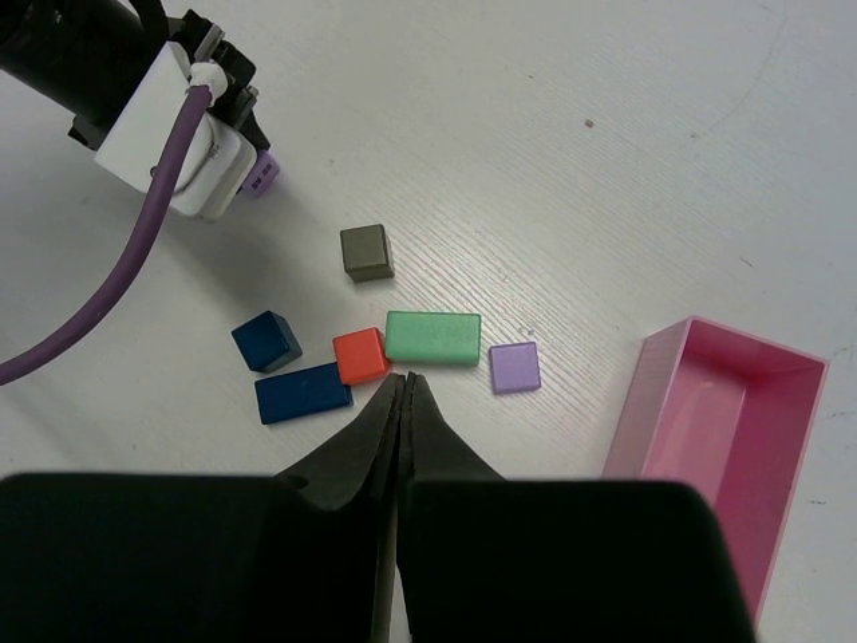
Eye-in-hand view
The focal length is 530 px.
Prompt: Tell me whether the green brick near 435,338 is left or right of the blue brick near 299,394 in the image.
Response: right

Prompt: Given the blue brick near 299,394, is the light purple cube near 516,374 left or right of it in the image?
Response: right

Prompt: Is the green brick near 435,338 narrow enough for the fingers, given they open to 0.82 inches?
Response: no

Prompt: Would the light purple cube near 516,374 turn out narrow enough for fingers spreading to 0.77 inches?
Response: no

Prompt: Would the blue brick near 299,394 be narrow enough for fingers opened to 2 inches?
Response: yes

